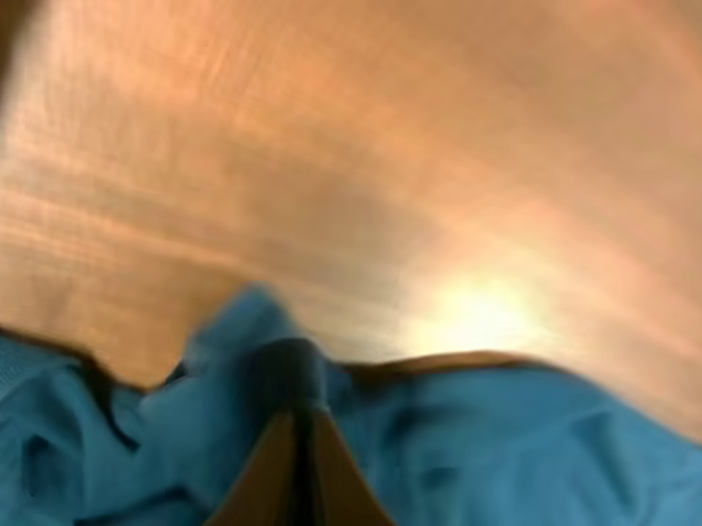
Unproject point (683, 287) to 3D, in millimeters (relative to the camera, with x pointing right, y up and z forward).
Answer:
(257, -19, 391)

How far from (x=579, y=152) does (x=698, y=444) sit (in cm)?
32.6

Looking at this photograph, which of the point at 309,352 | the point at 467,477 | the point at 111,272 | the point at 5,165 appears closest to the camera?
the point at 5,165

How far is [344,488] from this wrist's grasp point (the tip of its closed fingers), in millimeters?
33

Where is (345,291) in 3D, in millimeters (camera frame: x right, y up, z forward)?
(-3, -15, 258)

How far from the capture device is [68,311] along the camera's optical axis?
198 mm

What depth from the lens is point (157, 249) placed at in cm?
20.9

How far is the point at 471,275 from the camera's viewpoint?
294mm

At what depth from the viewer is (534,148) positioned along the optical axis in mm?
293

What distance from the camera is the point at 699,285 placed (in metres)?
0.400

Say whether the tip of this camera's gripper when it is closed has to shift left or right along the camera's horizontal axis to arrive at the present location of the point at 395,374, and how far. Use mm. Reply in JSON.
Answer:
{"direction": "right", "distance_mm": 36}

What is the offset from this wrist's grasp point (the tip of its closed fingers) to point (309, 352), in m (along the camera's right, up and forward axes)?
(-0.013, -0.014, 0.159)

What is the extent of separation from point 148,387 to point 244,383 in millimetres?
47

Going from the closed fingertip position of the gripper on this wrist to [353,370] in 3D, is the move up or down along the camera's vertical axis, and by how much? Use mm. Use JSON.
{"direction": "down", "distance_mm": 27}

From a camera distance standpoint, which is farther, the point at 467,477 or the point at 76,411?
the point at 467,477

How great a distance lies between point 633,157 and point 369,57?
0.676 ft

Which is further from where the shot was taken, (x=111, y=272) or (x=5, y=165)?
(x=111, y=272)

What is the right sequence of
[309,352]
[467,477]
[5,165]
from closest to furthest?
[5,165], [309,352], [467,477]

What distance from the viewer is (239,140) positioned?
21.5 cm

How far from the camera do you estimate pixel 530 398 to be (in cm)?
33.6

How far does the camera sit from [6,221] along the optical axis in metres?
0.180

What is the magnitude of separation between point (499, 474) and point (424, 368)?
0.113m

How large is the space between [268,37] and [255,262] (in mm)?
104

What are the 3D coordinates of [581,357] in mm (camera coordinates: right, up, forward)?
(165, -68, 357)

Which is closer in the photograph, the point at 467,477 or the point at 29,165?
the point at 29,165

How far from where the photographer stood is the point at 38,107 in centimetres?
17.7
